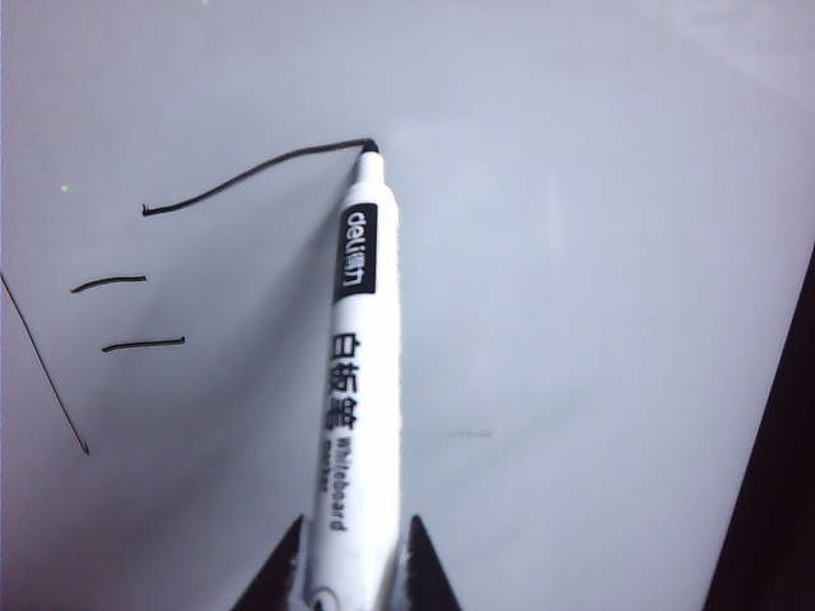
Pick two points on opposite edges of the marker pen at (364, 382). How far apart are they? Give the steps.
True span ≈ 1.5 cm
Edge pixels: (327, 379), (400, 385)
Apparent span = sqrt((400 - 327)^2 + (385 - 379)^2) = 73 px
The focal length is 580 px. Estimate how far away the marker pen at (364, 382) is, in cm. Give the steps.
Depth = focal length * true span / apparent span = 580 * 1.5 / 73 = 11.9 cm
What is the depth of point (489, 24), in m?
0.14
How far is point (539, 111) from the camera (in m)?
0.15
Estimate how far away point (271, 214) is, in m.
0.18
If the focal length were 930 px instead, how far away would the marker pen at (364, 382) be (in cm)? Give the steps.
Depth = focal length * true span / apparent span = 930 * 1.5 / 73 = 19.1 cm
